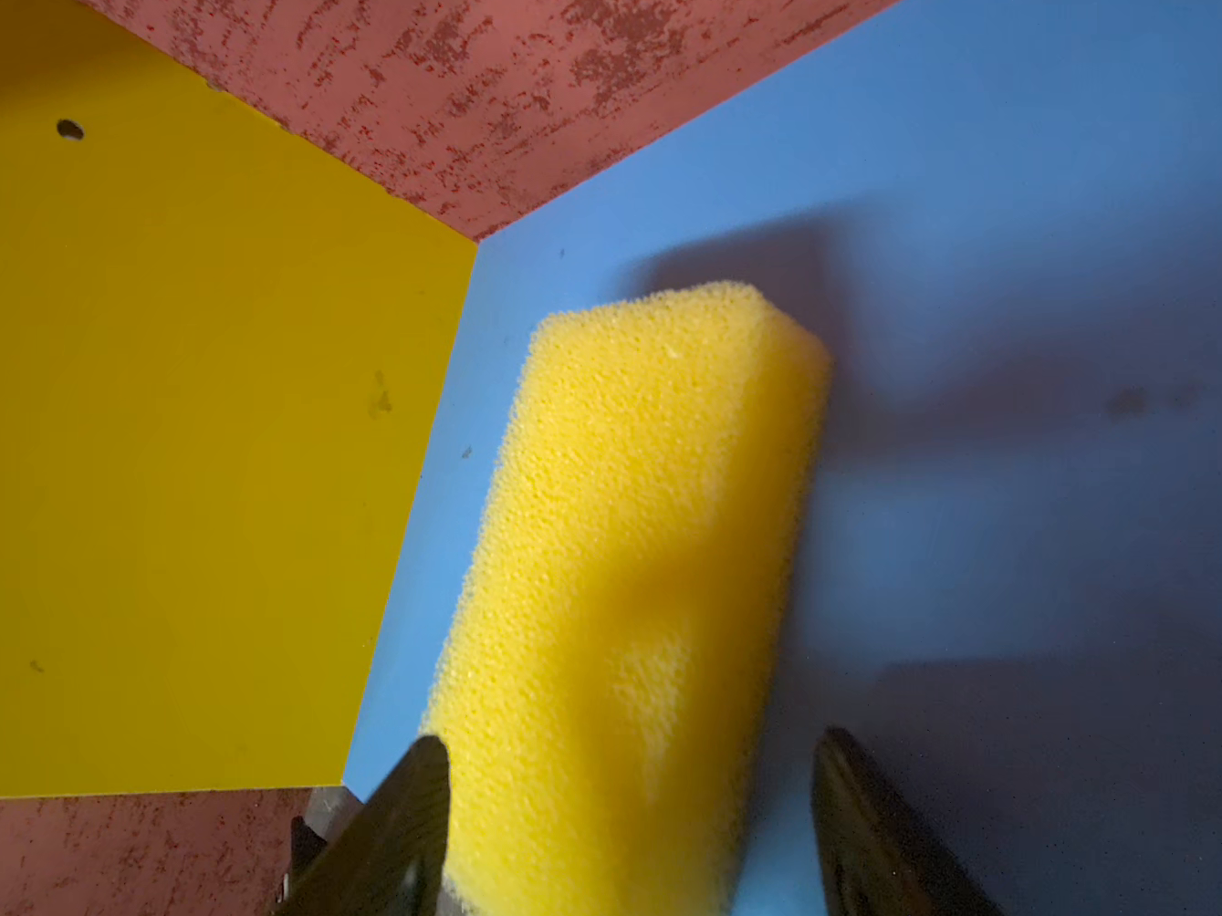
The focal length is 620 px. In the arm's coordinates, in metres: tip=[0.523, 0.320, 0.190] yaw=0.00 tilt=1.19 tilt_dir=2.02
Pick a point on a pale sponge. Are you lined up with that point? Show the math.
Pale sponge: at (600, 692)
Going straight down, the gripper lands at: (616, 770)
Error right in the image ~ -0.003 m
Error up in the image ~ 0.011 m
Image right, in the arm's axes = (cos(yaw), sin(yaw)) = (cos(0.00), sin(0.00)) = (1.000, 0.000)
Image up, in the arm's axes = (-sin(yaw), cos(yaw)) = (0.000, 1.000)
Move = error right * image right + error up * image up = -0.003 * (1.000, 0.000) + 0.011 * (0.000, 1.000) = (-0.003, 0.011) m
New position = tip + move = (0.523, 0.320) + (-0.003, 0.011) = (0.520, 0.331) m
Length of the move = sqrt((-0.003)**2 + 0.011**2) = 0.011 m
Lined up (within 0.02 m)? 0.011 < 0.02, so yes
